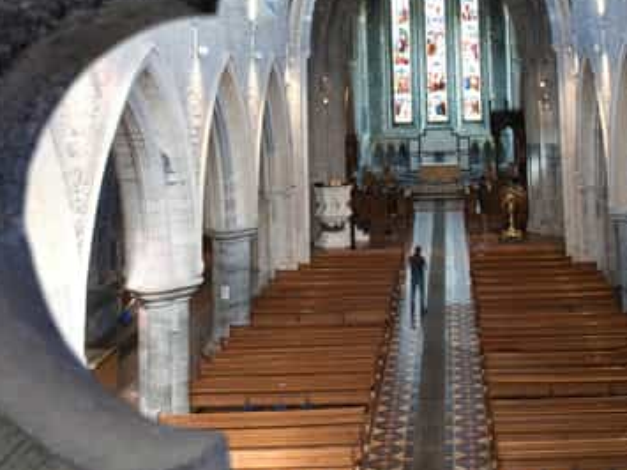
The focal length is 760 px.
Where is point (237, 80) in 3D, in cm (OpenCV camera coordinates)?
(-112, -234, 1165)

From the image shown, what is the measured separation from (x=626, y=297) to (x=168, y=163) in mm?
7824

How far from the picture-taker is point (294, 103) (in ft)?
52.7

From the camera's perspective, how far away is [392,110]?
95.4 ft

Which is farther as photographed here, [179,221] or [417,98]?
[417,98]

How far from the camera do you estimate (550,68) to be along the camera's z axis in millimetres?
18559

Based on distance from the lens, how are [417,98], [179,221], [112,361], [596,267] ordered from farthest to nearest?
[417,98] → [596,267] → [112,361] → [179,221]

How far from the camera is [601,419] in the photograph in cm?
715

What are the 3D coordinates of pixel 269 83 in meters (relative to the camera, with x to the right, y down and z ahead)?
(-0.78, -2.80, 14.17)

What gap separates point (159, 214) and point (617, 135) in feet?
24.0

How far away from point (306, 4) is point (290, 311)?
7.01 m

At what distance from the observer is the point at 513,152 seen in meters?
26.0

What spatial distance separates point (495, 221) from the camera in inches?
858

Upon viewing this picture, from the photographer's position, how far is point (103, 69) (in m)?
6.66

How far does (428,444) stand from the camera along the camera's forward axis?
829cm

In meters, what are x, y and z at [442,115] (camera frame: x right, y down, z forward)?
(4.96, -4.58, 28.73)

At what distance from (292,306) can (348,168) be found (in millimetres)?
10334

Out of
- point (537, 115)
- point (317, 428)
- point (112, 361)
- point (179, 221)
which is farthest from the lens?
point (537, 115)

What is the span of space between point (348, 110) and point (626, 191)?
44.8ft

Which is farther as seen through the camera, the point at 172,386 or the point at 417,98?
the point at 417,98

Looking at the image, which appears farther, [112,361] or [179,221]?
[112,361]

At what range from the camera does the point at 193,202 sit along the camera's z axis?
9019 mm

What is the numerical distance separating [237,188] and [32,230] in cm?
650
